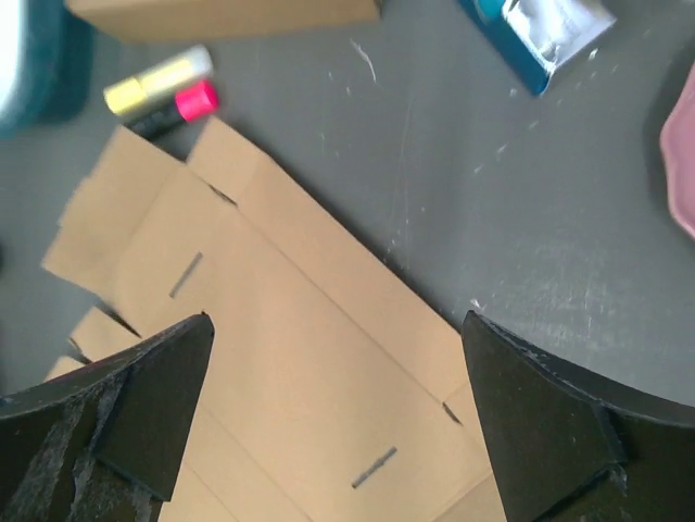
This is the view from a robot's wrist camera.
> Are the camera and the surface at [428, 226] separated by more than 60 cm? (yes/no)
No.
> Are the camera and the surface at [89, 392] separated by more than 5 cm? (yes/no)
Yes.
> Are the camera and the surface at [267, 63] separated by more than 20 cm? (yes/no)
Yes.
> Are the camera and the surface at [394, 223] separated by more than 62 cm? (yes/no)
No.
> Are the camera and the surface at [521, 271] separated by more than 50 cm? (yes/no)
No.
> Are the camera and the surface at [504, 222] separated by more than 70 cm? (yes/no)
No.
